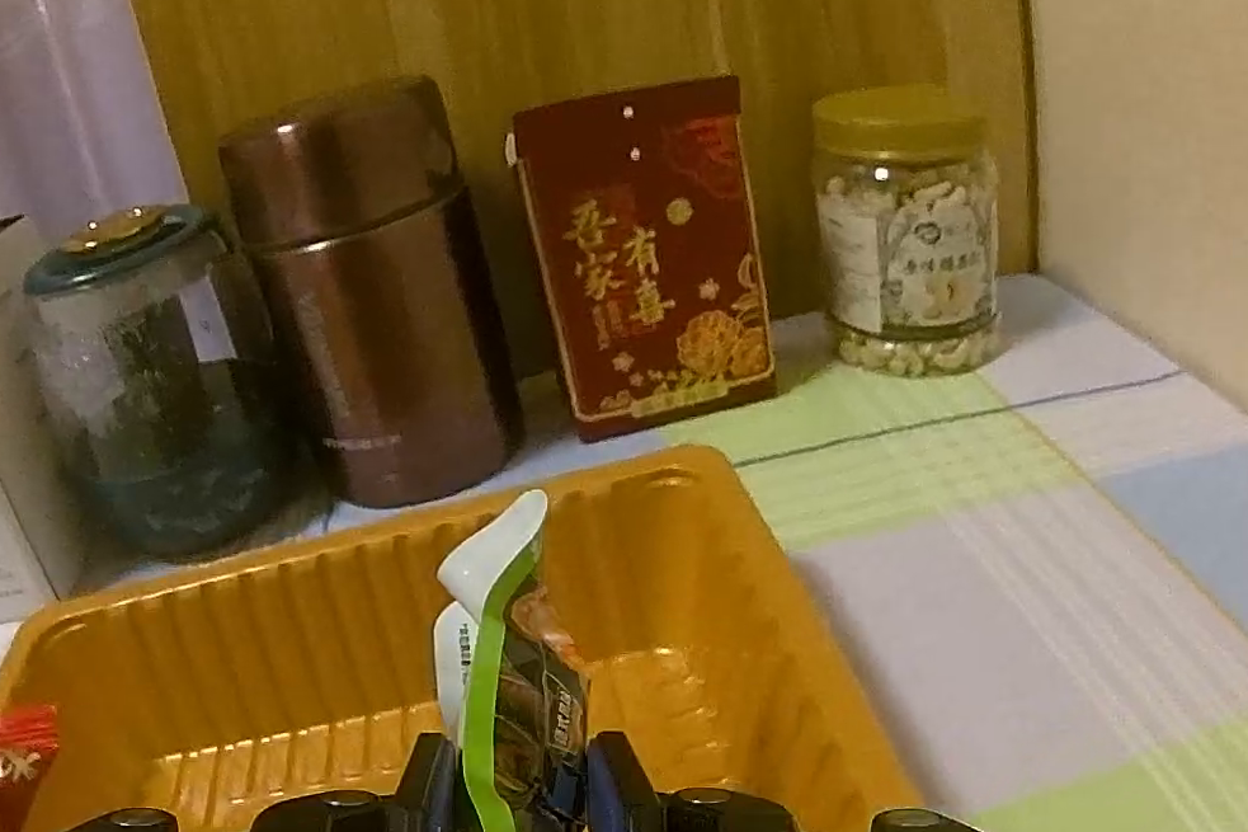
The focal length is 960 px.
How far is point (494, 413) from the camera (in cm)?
47.0
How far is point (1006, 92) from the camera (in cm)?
48.8
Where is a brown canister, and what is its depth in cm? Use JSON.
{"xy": [356, 224], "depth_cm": 40.5}
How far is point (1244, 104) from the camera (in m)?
0.32
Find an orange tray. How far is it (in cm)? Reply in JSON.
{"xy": [221, 689], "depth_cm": 34.2}
